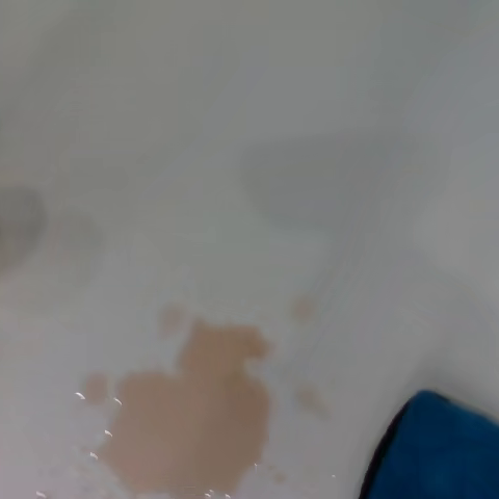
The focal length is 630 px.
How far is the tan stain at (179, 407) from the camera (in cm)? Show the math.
Physical span ≈ 8.2 cm
Edges: (122, 401), (267, 418)
Apparent span = sqrt((267 - 122)^2 + (418 - 401)^2) = 146 px
Distance from the camera = focal length * physical span / apparent span = 630 * 8.2 / 146 = 35.4 cm
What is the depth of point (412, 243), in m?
0.336
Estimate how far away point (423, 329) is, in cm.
32.4
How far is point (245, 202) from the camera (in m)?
0.367
